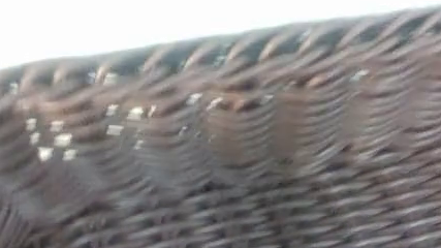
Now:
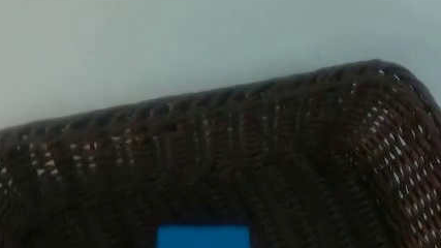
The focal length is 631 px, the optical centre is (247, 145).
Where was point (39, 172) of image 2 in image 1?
[43, 153]
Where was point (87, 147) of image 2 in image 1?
[137, 112]
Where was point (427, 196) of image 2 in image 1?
out of view
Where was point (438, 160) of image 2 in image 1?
out of view
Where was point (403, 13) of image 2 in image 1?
out of view
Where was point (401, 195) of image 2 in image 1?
out of view
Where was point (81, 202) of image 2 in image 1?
[118, 198]
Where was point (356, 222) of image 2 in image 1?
out of view
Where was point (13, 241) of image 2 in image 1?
out of view
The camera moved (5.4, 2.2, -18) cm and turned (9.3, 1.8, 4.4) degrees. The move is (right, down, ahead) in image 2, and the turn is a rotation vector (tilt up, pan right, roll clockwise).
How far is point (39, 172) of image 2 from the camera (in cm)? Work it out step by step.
Same point in image 1: (43, 153)
Lens distortion: small
With the camera's turn undone = (43, 153) rotated by (-9.3, -1.8, -4.4) degrees = (22, 274)
Parallax in y = 274 − 172 = 102 px
Pixels from centre = 274 − 145 = 129 px
Depth = (focal length × move down − pixels from centre × move ahead) / parallax = (631 × 2.2 − 129 × (-18)) / 102 = (1388.2 − (-2322)) / 102 = 3710.2 / 102 = 36.4 cm
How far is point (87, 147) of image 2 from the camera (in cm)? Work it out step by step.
Same point in image 1: (137, 112)
Lens distortion: small
With the camera's turn undone = (137, 112) rotated by (-9.3, -1.8, -4.4) degrees = (117, 224)
Parallax in y = 224 − 147 = 77 px
Pixels from centre = 224 − 145 = 79 px
Depth = (focal length × move down − pixels from centre × move ahead) / parallax = (631 × 2.2 − 79 × (-18)) / 77 = (1388.2 − (-1422)) / 77 = 2810.2 / 77 = 36.5 cm
